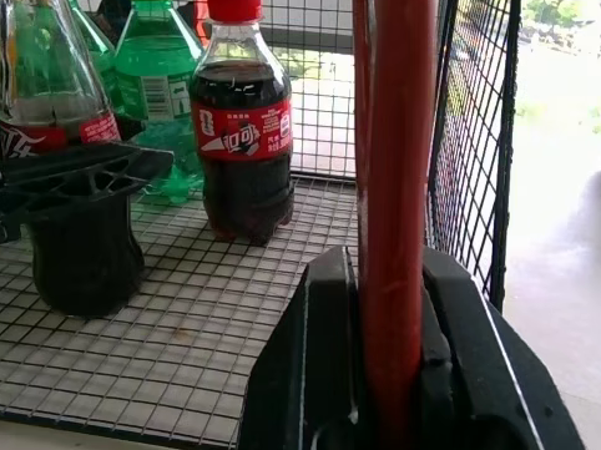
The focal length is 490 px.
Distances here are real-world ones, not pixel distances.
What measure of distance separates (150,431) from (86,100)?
0.506 ft

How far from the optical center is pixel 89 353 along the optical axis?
24.9cm

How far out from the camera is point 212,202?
32.0 cm

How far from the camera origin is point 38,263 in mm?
263

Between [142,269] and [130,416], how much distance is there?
0.320 ft

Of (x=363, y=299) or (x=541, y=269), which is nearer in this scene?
(x=363, y=299)

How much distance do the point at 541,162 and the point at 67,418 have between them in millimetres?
420

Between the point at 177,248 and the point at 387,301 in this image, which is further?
the point at 177,248

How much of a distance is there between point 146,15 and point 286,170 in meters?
0.135

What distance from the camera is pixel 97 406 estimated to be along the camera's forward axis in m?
0.221

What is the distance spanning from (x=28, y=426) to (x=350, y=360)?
0.683 ft

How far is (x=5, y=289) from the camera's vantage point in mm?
290

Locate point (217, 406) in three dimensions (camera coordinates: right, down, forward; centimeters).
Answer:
(-3.7, 8.1, 22.1)

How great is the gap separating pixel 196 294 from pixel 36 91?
0.436 feet

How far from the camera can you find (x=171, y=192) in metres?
0.376

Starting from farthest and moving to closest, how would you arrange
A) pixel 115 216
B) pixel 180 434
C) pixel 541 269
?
pixel 541 269 → pixel 115 216 → pixel 180 434

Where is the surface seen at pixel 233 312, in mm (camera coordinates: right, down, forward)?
(-37, 48, 275)

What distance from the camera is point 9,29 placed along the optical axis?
0.220 meters

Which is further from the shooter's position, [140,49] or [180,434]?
[140,49]

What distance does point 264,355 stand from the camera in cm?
6.4

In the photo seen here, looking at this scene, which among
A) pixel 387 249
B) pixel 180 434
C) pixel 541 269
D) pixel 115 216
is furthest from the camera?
pixel 541 269

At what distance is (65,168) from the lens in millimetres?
227

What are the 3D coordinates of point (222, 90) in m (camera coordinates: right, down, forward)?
(-0.044, -0.077, 0.282)
